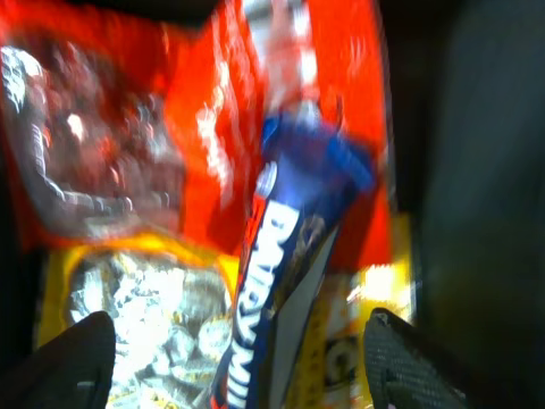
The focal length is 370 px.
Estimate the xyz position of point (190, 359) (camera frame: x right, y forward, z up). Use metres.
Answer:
(-0.032, 0.142, -0.061)

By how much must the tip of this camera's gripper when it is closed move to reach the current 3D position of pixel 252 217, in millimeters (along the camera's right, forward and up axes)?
(3, 16, 31)

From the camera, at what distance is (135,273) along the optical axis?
146 millimetres

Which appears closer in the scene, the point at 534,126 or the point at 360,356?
the point at 534,126

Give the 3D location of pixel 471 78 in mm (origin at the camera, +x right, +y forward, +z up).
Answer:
(61, 120, 39)

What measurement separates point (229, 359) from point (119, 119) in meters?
0.087

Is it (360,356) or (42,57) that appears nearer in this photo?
(42,57)

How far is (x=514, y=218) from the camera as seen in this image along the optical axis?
0.103 meters

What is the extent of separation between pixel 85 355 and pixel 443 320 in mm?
117

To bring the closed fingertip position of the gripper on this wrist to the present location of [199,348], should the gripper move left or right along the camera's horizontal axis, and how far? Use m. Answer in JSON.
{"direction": "left", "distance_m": 0.019}

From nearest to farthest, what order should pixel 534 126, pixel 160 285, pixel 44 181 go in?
pixel 534 126, pixel 44 181, pixel 160 285

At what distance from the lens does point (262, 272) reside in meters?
0.106

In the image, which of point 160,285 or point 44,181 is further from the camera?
point 160,285

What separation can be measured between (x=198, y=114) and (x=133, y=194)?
0.037 m

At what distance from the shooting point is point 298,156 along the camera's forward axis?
10.7 cm

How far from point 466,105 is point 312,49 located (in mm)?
54

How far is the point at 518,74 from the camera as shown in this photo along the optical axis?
0.332ft

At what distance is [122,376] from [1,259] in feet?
0.225

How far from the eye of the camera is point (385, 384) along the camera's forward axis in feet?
0.280

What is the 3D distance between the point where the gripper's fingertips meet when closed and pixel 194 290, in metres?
0.054

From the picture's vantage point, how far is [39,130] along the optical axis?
116 millimetres

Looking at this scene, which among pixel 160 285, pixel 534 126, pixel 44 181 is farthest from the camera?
pixel 160 285

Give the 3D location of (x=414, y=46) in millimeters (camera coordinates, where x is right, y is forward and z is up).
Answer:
(54, 144, 60)

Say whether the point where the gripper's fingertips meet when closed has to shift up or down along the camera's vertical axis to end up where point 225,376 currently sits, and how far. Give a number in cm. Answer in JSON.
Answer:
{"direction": "down", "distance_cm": 2.0}

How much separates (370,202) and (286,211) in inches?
1.35

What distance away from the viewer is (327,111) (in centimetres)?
11.1

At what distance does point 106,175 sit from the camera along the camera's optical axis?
0.399ft
